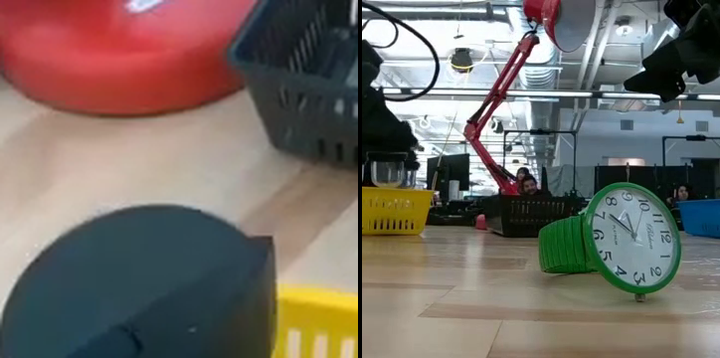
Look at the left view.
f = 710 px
Is the camera more than 20 cm away from pixel (332, 221)? (Y/N) -> Y
depth of pixel (121, 114) relative to pixel (22, 315), how much more
Give it in centimeters. Tell me briefly. -> Looks like 18.1 cm.
Compared with pixel (261, 326), is pixel (82, 153) closer to the camera? (Y/N) -> N
